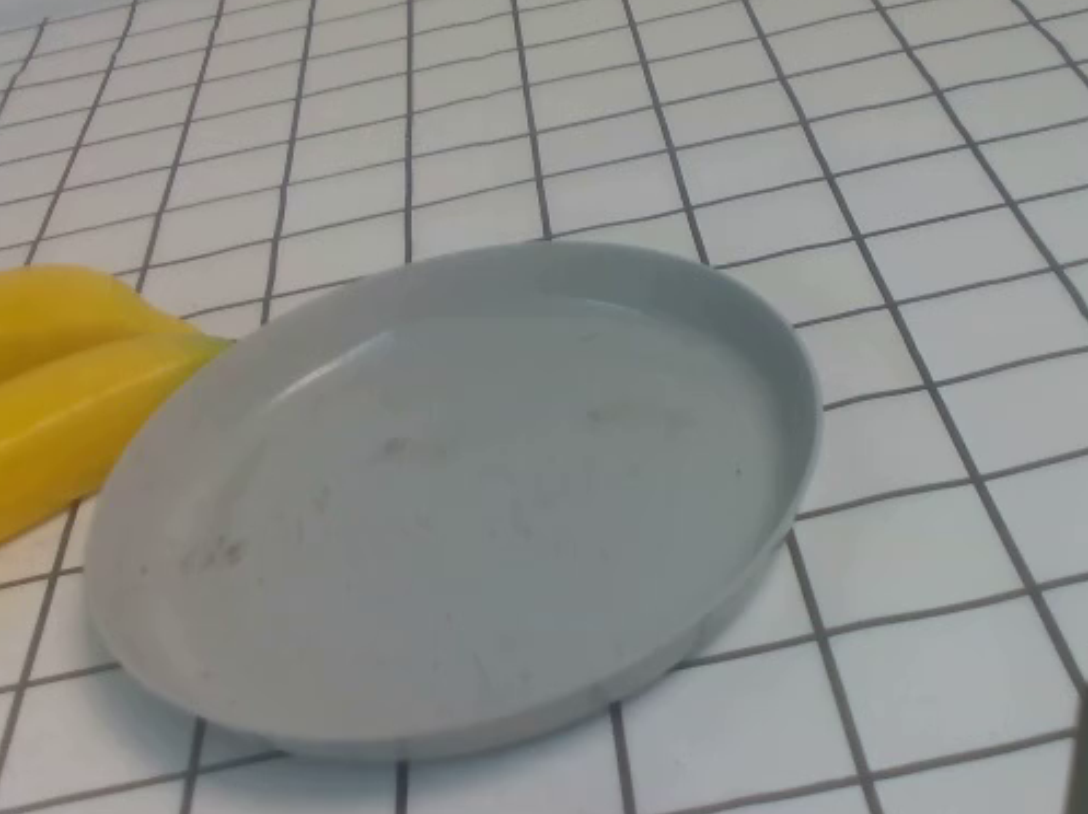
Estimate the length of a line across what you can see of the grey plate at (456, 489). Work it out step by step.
Real span ≈ 18.8 cm
Edges: (88, 614), (819, 399)
Span in the image = √((819 - 88)² + (614 - 399)²) = 762 px
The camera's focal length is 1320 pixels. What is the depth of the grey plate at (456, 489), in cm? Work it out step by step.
Depth = focal length × real span / span in the image = 1320 × 18.8 / 762 = 32.6 cm
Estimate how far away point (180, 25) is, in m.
0.68
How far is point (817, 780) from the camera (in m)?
0.28
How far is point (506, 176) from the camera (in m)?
0.50
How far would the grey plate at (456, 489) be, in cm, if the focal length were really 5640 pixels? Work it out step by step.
Depth = focal length × real span / span in the image = 5640 × 18.8 / 762 = 139.1 cm
